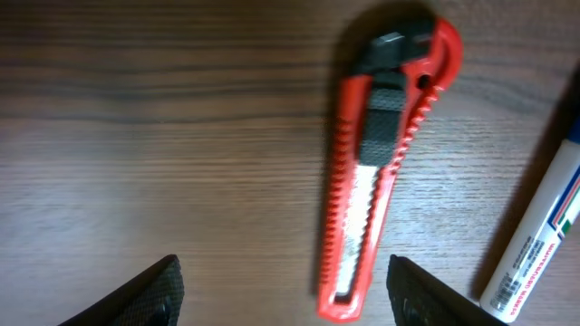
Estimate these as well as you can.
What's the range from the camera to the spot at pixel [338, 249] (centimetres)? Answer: About 13.4 centimetres.
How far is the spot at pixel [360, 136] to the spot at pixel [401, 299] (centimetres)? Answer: About 5.5 centimetres.
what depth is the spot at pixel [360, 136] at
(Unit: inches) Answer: About 4.2 inches.
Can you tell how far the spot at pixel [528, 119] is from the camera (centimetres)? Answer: About 11.4 centimetres.
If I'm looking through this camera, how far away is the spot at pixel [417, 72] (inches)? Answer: About 3.9 inches.
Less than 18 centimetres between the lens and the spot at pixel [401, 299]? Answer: Yes.
